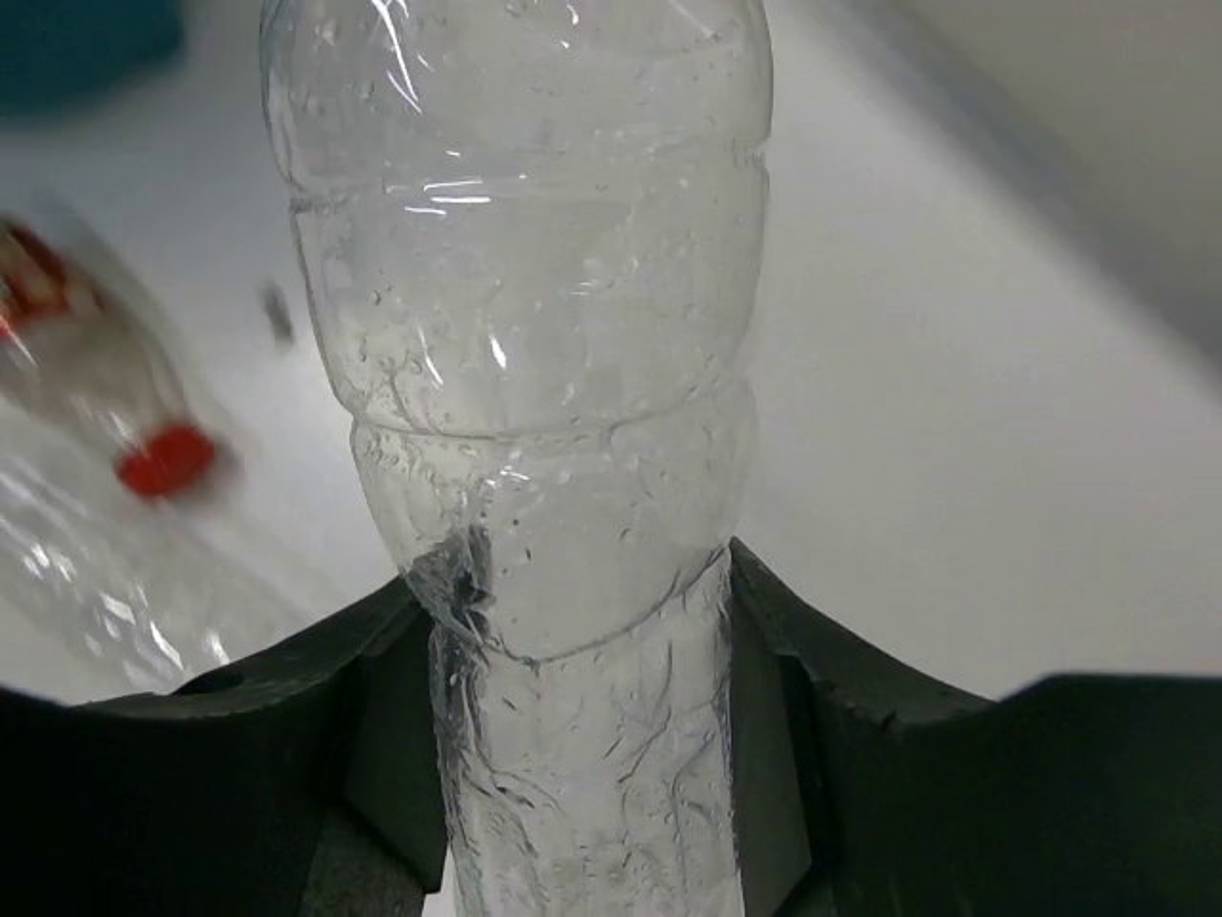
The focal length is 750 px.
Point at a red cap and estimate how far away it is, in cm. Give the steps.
Pixel: (172, 459)
Opposite edges: (150, 438), (184, 486)
Size in the image = √((184 - 150)² + (486 - 438)²) = 59 px
Actual size ≈ 2.7 cm
Distance from the camera = focal length × actual size / size in the image = 750 × 2.7 / 59 = 34.3 cm
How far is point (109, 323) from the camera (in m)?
0.36
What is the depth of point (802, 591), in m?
0.37
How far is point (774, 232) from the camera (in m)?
0.39
